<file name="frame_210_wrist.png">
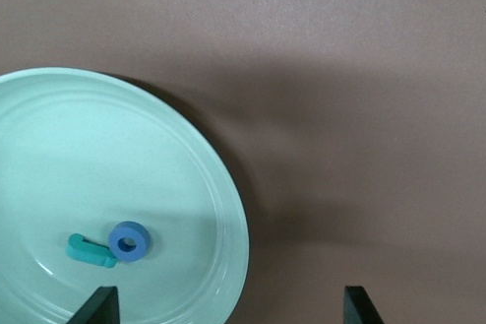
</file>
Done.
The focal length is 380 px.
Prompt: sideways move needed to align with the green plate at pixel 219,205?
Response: left 0.4 inches

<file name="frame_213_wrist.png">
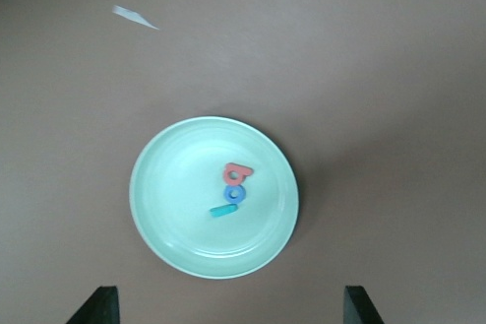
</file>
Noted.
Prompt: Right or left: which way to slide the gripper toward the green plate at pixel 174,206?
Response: left

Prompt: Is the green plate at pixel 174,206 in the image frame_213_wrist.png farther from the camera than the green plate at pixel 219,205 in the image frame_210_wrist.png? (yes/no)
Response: yes

